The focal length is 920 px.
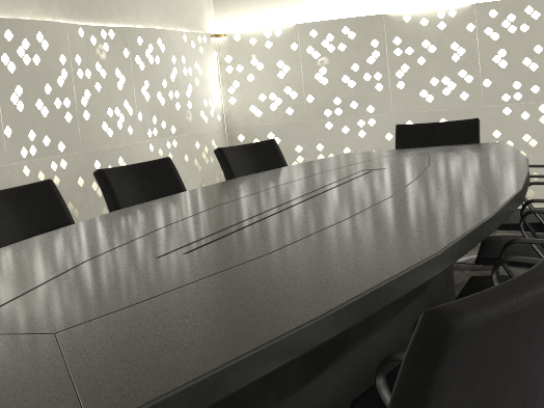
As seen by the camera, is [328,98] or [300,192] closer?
[300,192]

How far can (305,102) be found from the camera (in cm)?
618

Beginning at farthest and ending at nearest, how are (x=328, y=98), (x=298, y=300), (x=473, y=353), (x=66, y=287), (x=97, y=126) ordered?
(x=328, y=98) → (x=97, y=126) → (x=66, y=287) → (x=298, y=300) → (x=473, y=353)

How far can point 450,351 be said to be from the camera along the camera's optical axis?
2.71ft

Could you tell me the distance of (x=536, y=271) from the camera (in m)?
0.97

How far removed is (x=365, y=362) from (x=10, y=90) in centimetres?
274

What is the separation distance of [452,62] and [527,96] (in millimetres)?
525

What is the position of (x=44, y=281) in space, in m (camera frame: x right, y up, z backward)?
(-0.42, -0.14, -1.76)

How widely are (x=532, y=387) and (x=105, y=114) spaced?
13.7ft

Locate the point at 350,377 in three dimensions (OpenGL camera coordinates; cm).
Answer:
(17, -37, -199)

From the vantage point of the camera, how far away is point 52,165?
182 inches

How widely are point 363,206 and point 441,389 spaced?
1.51 meters

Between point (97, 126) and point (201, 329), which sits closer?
point (201, 329)

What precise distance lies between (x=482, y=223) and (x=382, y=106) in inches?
164

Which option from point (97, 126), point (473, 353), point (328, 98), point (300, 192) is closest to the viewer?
point (473, 353)

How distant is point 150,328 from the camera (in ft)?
4.27

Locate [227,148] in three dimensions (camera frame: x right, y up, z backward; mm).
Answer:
(-188, 238, -4005)

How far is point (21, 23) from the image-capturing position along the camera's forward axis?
4322 millimetres

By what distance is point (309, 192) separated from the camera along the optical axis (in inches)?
110

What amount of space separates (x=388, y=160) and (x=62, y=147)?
1859 mm

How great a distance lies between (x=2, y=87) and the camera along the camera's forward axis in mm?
4210

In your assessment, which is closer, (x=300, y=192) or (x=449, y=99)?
(x=300, y=192)

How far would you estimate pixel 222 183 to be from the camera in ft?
11.1
